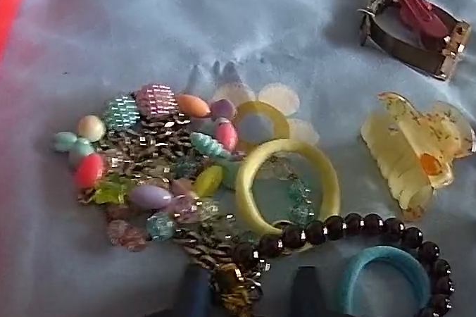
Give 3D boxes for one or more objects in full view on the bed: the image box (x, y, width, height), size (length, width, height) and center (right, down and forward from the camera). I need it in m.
yellow hair claw clip: [361, 92, 115, 128], [0.038, 0.037, 0.019], [0.068, -0.003, 0.148] m

